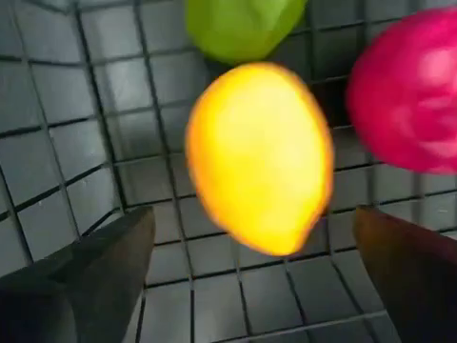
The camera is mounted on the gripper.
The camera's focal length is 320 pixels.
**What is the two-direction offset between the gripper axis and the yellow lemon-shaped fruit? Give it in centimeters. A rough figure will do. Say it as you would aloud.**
zero centimetres to the left, two centimetres up

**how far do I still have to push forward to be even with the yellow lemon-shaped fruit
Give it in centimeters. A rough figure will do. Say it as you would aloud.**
two centimetres

